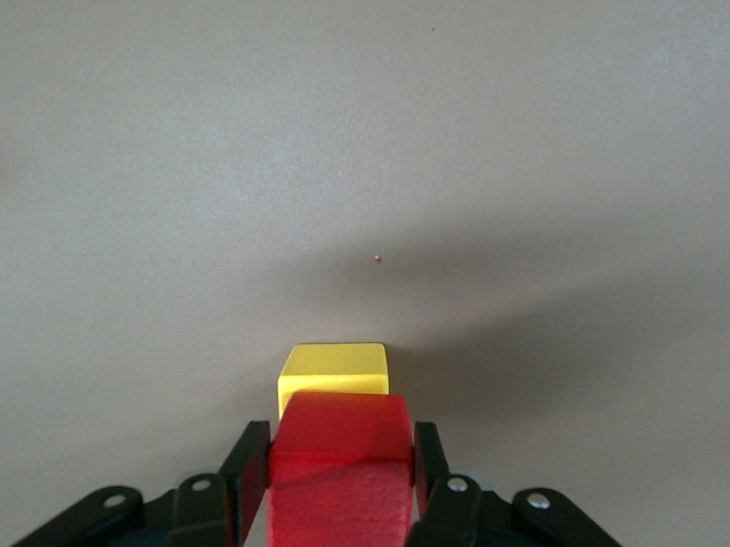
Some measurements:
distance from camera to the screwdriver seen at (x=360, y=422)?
I can't spot any screwdriver.

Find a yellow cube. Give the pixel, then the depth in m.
(x=334, y=368), 0.204 m

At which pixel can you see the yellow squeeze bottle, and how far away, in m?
I can't find the yellow squeeze bottle in this picture.

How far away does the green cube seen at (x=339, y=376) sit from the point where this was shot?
I can't see the green cube here.

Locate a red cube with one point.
(x=342, y=467)

